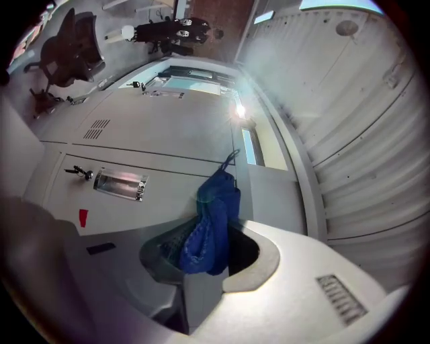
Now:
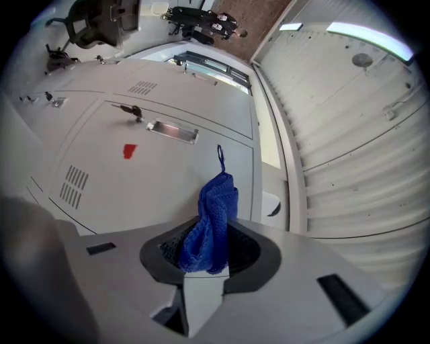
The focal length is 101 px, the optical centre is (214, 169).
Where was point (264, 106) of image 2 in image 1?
[257, 105]
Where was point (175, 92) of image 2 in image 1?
[127, 125]
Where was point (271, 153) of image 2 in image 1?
[274, 155]
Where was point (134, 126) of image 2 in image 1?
[83, 186]
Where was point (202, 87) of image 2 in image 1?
[162, 106]
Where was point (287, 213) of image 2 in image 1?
[303, 217]
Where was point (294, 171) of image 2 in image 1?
[303, 169]
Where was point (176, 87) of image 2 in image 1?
[129, 117]
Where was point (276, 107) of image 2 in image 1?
[270, 103]
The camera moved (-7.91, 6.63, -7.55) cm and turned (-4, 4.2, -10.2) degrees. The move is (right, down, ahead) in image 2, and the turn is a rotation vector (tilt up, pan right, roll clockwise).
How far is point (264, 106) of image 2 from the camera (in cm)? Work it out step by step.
Match in image 1: (257, 105)
Lens distortion: too large to triangulate
Depth ≈ 150.7 cm
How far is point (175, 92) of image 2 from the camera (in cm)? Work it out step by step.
Match in image 1: (127, 125)
Lens distortion: too large to triangulate
Depth ≈ 22.9 cm
